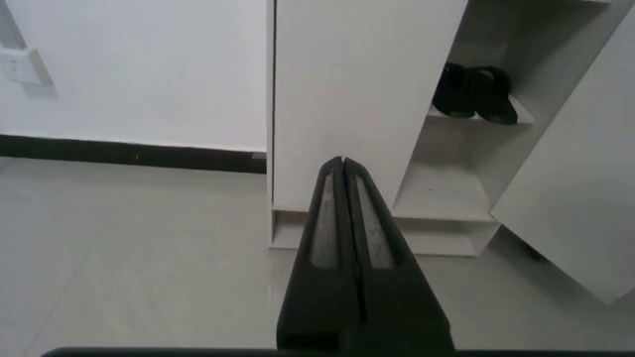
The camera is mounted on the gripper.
- If you measured straight from the spot at (196, 178) to the spot at (131, 26) with a ruler, what would you get?
[a] 593 millimeters [b] 327 millimeters
- b
- If you measured straight from the spot at (59, 49) to the spot at (541, 220) with a ruler, what would you get?
[a] 903 millimeters [b] 1618 millimeters
- a
- If you measured straight from the spot at (259, 77) to the spot at (519, 179) with a ruler, what would you get?
[a] 504 millimeters [b] 745 millimeters [c] 341 millimeters [d] 1100 millimeters
- a
- how far away is the spot at (259, 77) from the camera in this shot
[a] 304 millimeters [b] 1377 millimeters [c] 143 millimeters [d] 647 millimeters
- d
- If I'm looking through this camera, how far away is the spot at (59, 49)?
[a] 607 millimeters [b] 1013 millimeters
- a
- Estimate the distance between the camera and the spot at (131, 26).
[a] 158 millimeters [b] 304 millimeters [c] 582 millimeters
- c
- Is the distance from the camera to the spot at (519, 179) smaller than the distance from the camera to the spot at (196, 178)?
[a] No [b] Yes
- b
- The spot at (313, 91) and the spot at (541, 220): which one is nearer to the camera?
[a] the spot at (313, 91) [b] the spot at (541, 220)
- a
